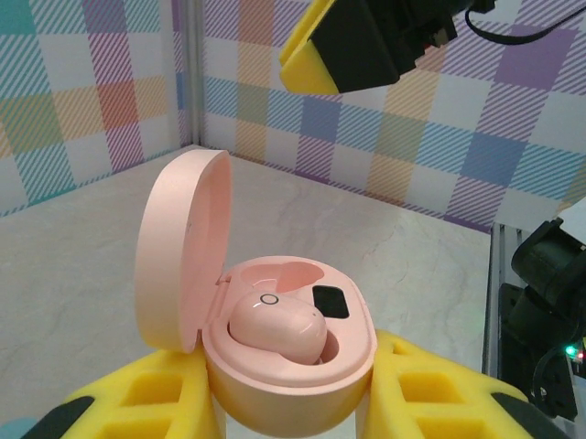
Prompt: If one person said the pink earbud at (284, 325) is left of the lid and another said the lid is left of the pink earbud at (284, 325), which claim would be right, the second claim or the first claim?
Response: the second claim

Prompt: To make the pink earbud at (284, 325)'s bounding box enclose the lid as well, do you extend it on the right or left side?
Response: left

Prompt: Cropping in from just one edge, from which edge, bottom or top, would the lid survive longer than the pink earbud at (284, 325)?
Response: bottom

